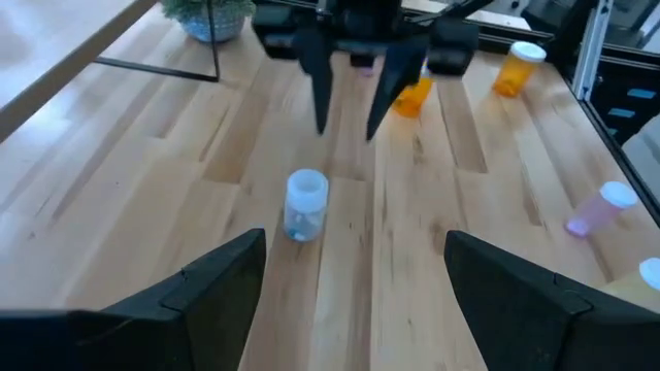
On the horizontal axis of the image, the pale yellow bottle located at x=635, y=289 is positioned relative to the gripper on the right.
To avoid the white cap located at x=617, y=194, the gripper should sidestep left.
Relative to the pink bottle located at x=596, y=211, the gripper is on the left.
